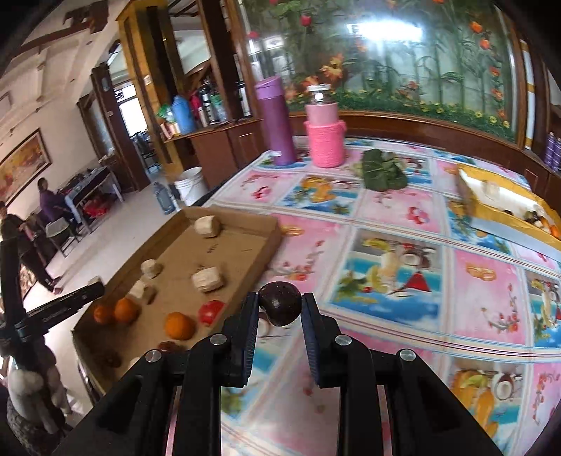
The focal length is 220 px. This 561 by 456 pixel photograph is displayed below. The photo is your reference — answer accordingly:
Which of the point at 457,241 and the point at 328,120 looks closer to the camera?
the point at 457,241

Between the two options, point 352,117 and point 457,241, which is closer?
point 457,241

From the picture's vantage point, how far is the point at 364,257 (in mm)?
253

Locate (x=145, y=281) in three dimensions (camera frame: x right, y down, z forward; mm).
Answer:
(-209, 62, 291)

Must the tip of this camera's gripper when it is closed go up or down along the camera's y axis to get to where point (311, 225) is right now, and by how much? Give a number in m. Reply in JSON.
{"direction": "up", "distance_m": 0.062}

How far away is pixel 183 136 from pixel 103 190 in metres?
2.933

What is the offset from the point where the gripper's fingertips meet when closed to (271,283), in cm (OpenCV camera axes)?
(-0.5, -1.1, 0.2)

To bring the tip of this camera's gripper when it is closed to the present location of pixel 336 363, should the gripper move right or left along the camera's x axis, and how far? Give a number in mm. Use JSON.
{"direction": "right", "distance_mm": 20}

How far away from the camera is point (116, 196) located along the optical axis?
3.198 meters

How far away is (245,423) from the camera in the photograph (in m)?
0.136

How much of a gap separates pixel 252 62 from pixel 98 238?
2.842 metres

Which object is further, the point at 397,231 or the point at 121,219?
the point at 121,219

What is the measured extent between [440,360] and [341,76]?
1385 mm

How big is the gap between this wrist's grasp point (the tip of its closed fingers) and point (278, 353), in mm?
91

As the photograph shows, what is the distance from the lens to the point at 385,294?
0.209m

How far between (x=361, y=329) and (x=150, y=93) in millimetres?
2378

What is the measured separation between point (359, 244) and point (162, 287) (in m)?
0.282

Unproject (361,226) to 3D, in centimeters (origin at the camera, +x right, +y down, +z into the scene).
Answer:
(12.2, -2.3, 29.5)

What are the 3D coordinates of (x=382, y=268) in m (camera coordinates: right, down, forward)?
(0.126, 0.031, 0.235)

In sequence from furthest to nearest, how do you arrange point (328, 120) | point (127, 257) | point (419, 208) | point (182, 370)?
point (127, 257), point (328, 120), point (419, 208), point (182, 370)

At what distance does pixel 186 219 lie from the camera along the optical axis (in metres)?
0.379

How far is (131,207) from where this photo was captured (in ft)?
8.666

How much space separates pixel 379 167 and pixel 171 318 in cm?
40.2

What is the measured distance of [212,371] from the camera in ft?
0.189

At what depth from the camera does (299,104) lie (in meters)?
1.193

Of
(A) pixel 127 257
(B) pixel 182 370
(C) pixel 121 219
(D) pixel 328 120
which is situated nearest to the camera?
(B) pixel 182 370

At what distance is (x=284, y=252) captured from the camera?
0.289 metres
